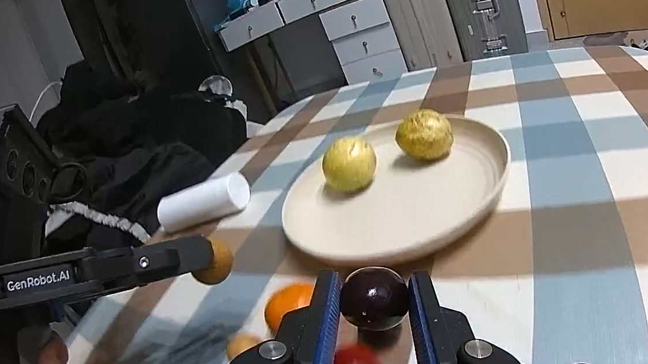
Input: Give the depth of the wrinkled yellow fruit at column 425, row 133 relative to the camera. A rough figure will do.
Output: 308mm
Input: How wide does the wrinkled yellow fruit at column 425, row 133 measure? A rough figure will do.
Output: 52mm
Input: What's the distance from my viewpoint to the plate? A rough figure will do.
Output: 285mm
